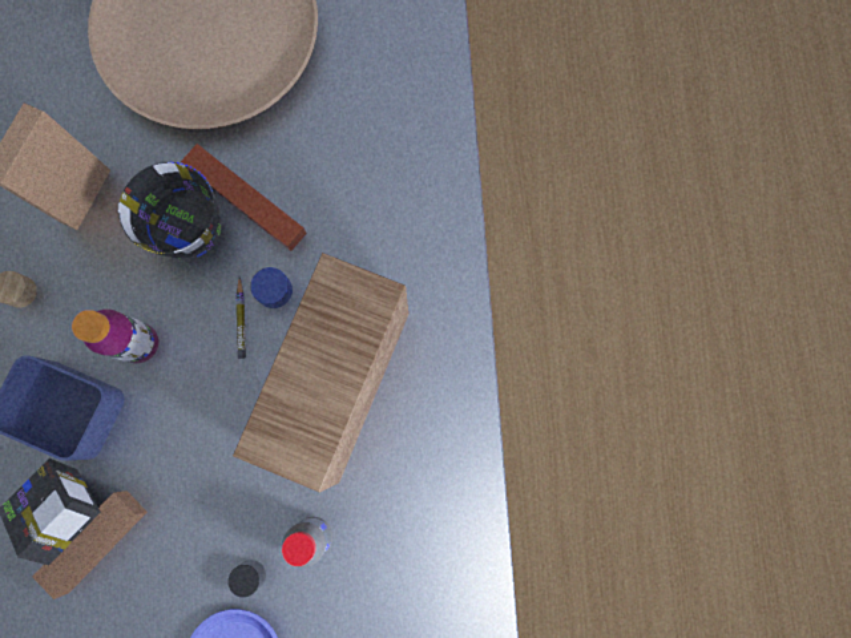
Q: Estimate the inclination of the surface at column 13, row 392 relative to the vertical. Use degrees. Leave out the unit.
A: 0
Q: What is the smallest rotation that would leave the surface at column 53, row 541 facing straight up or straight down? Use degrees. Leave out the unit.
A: 60
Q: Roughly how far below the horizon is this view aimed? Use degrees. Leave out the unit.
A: 80
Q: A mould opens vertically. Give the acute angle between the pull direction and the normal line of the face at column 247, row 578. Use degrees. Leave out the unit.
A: 0
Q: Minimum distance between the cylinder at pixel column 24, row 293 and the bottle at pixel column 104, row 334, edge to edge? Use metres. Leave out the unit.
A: 0.11
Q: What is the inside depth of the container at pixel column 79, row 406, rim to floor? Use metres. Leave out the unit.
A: 0.05
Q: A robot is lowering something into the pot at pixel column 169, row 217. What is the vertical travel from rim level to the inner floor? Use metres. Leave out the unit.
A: 0.06
